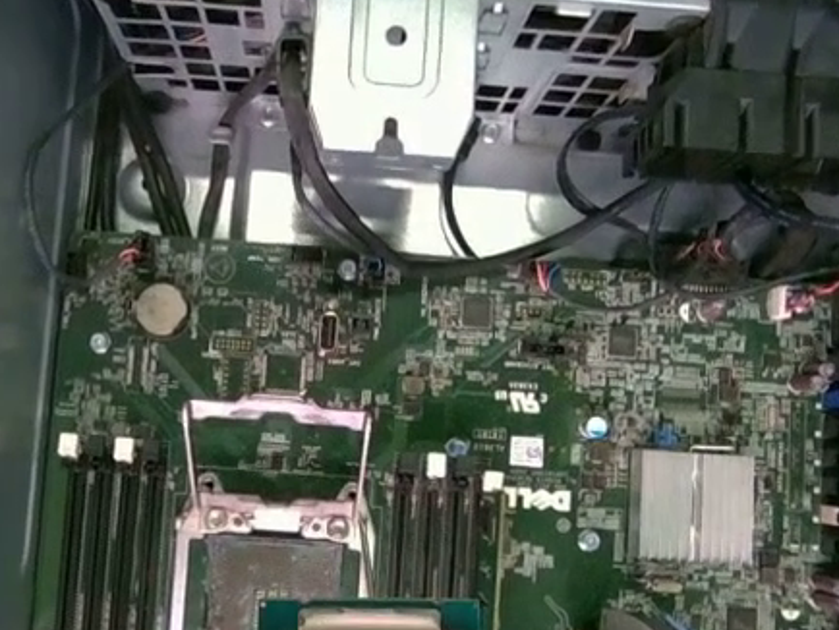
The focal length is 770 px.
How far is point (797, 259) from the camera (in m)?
0.301
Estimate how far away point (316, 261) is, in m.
0.302
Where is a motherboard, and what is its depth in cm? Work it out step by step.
Pixel: (391, 399)
Endpoints: (41, 500), (816, 530)
Size in the image = √((816 − 41)² + (530 − 500)²) = 776 px
Real size ≈ 30.0 cm
Distance = focal length × real size / size in the image = 770 × 30.0 / 776 = 29.8 cm
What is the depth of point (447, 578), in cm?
28.9
